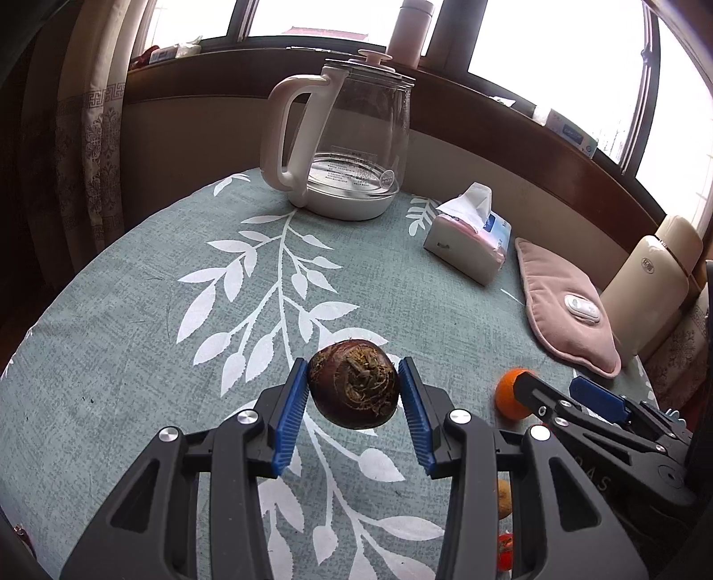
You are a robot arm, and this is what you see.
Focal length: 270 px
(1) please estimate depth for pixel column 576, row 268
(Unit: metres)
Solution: That's 0.319 metres.
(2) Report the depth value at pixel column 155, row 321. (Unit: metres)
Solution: About 0.153 metres.
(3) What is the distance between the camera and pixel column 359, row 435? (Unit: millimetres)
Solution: About 145 millimetres from the camera.
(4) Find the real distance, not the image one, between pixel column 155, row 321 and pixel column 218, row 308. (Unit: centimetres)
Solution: Approximately 4.9 centimetres.
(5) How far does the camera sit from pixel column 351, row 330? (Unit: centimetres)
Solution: About 20.0 centimetres from the camera.
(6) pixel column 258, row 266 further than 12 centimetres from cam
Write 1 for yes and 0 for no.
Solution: 1
